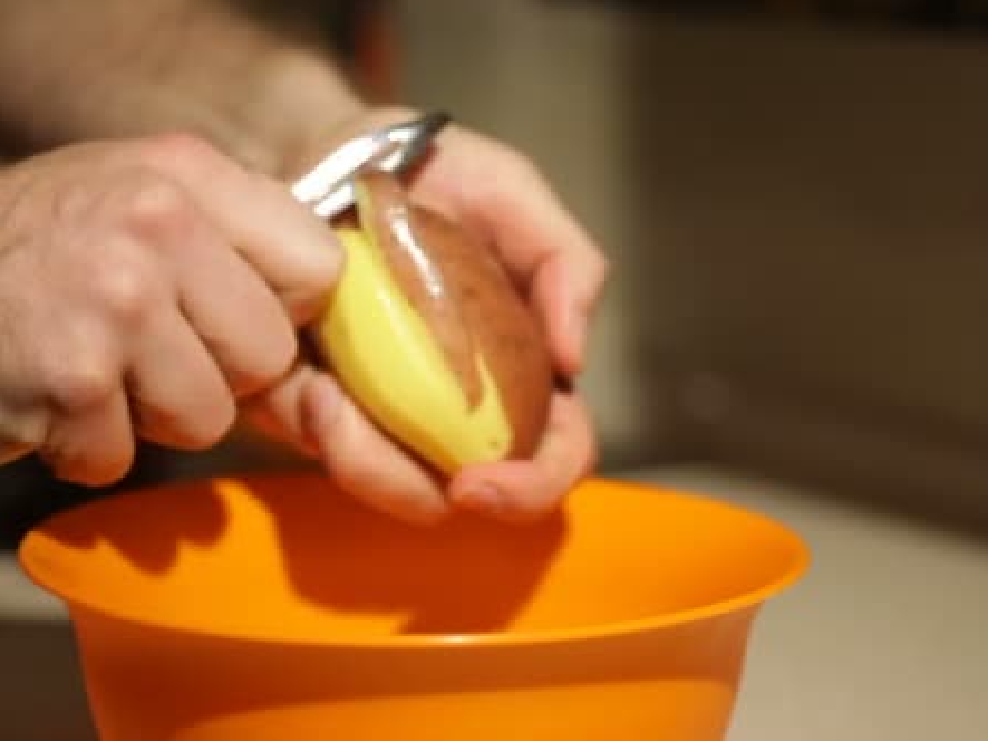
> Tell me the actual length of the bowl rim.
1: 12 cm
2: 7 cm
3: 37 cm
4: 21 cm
4
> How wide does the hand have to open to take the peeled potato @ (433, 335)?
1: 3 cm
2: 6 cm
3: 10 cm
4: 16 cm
2
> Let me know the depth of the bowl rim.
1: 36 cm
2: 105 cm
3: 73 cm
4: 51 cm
3
